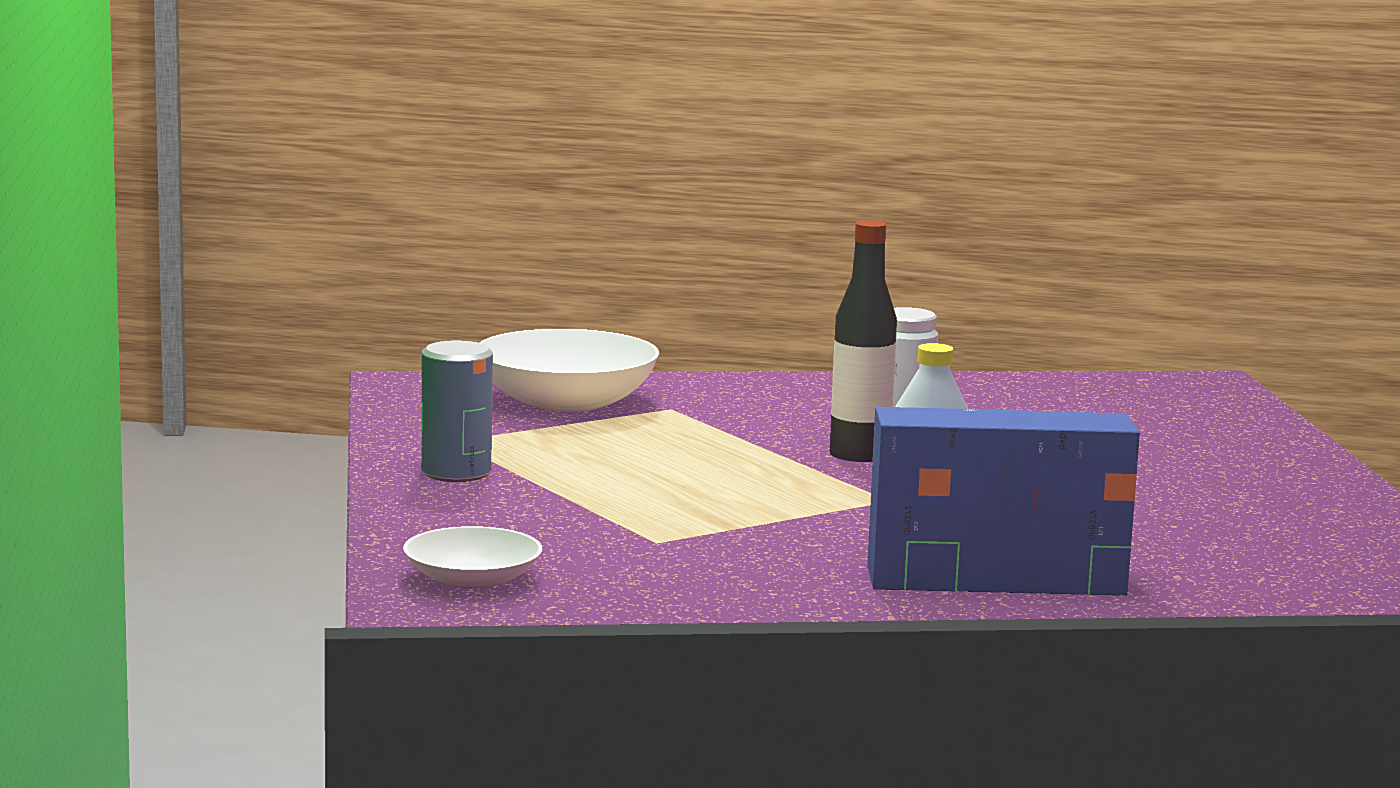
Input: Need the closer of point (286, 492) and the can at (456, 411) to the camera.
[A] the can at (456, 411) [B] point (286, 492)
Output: A
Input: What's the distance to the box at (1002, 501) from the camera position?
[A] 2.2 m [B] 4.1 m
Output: A
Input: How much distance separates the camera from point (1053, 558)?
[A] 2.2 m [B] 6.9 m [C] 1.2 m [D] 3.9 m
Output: A
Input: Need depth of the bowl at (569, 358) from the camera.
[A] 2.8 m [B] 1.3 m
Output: A
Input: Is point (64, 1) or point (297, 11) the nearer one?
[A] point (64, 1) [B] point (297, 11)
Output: A
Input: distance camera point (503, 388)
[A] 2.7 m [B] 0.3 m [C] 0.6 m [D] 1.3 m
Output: A
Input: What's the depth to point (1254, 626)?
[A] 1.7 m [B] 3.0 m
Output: A
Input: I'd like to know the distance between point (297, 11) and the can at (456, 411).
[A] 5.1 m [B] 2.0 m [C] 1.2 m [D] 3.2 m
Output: D
